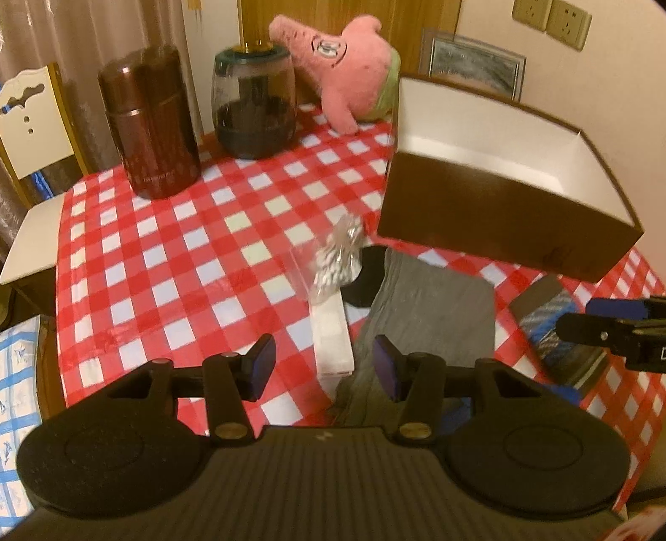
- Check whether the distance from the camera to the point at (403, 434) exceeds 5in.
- no
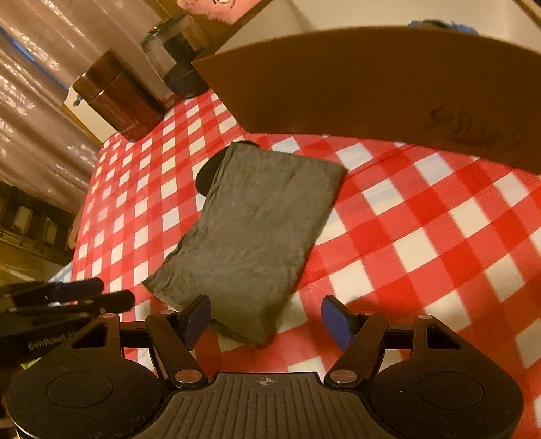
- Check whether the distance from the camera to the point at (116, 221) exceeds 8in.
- yes
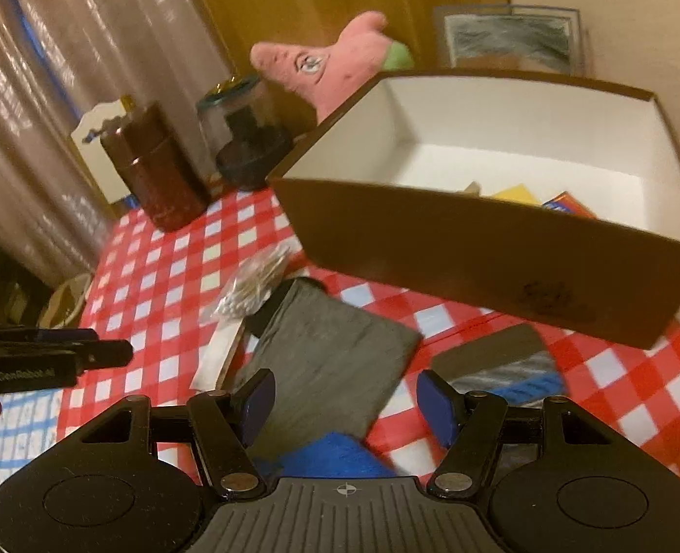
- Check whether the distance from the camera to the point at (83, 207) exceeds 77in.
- no
